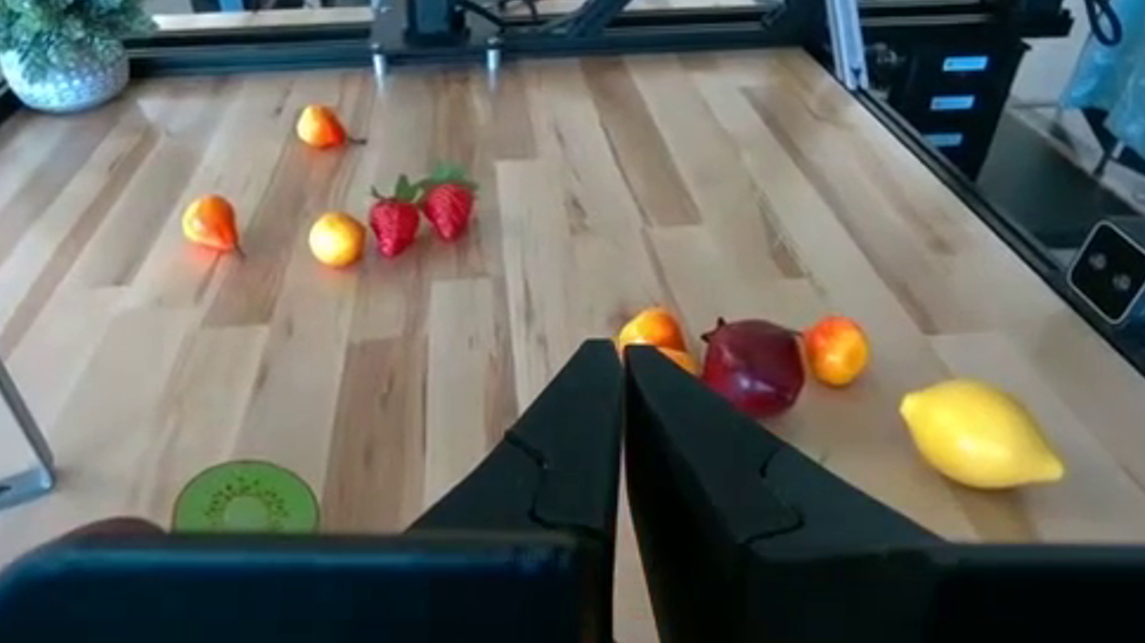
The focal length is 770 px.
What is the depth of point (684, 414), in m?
0.08
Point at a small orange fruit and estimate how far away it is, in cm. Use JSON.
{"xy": [334, 230], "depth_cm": 45.8}
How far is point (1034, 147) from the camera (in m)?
2.39
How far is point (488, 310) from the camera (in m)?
0.43
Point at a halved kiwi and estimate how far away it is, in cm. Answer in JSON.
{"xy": [244, 497], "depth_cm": 29.0}
